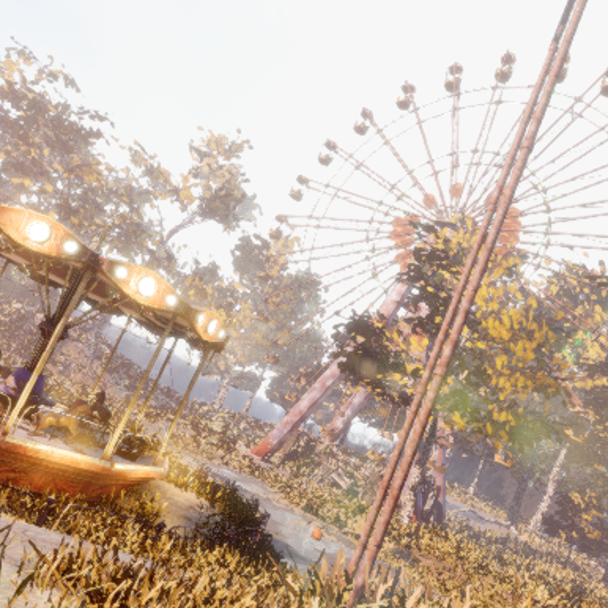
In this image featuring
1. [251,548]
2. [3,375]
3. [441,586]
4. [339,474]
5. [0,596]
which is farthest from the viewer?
[339,474]

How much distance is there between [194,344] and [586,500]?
162 ft

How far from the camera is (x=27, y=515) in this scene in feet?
27.0

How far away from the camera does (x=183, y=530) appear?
1088 centimetres

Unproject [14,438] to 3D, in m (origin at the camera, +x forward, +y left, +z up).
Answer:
(8.75, 5.01, -2.39)

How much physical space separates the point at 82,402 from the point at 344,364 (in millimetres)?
19454

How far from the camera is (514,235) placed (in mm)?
48124

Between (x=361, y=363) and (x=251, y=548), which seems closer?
(x=251, y=548)

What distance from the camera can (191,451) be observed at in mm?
32968

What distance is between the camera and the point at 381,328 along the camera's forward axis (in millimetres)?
30640

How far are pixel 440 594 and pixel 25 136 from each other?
52.5m

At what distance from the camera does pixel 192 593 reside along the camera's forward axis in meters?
5.11

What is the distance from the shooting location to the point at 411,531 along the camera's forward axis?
2661 centimetres

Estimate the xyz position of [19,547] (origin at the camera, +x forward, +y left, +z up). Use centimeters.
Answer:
(585, 337, -292)

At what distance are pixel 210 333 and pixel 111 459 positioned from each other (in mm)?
3392

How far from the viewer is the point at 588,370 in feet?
191

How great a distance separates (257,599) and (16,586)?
3.12 metres

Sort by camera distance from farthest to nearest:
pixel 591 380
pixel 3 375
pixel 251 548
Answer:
pixel 591 380
pixel 3 375
pixel 251 548

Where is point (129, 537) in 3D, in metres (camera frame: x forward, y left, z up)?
(8.11, 2.87, -3.92)

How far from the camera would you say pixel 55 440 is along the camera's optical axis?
10.6 m

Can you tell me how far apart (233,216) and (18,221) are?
197 ft

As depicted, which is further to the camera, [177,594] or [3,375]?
[3,375]

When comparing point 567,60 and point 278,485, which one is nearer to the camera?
point 278,485
